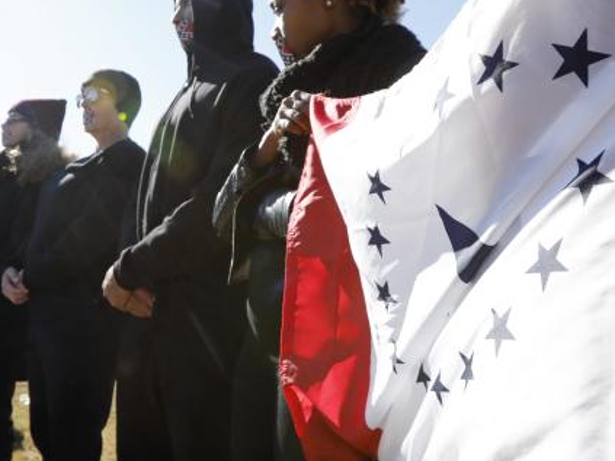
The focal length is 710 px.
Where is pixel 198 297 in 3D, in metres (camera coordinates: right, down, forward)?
(-0.37, 0.22, 2.36)

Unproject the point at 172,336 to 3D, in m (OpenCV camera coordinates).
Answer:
(-0.47, 0.36, 2.39)

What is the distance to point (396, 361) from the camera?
1159 millimetres

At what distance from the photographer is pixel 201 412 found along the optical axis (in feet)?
7.65

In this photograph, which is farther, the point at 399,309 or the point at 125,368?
the point at 125,368

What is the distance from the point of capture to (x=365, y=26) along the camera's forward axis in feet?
6.63

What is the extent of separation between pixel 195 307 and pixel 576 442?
171 centimetres

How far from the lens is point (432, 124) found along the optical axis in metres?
1.15

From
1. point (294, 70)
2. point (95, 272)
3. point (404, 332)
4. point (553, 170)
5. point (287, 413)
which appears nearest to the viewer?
point (553, 170)

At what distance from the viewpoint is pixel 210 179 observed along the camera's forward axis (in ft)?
7.60

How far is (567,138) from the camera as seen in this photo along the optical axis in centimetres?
94

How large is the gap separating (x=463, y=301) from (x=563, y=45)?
0.37 m

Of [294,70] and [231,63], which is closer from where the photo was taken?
[294,70]

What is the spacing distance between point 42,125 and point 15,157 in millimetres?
371

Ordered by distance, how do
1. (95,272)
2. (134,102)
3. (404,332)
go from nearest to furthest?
1. (404,332)
2. (95,272)
3. (134,102)

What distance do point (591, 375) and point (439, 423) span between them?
264mm

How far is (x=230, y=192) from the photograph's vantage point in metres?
1.96

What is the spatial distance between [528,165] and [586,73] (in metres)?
0.13

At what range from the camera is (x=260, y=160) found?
6.18 feet

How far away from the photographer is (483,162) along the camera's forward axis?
3.44ft

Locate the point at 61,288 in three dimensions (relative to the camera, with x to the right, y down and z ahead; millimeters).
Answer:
(-1118, 265, 3113)

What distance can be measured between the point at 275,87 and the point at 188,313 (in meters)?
0.82

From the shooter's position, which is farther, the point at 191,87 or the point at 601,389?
the point at 191,87
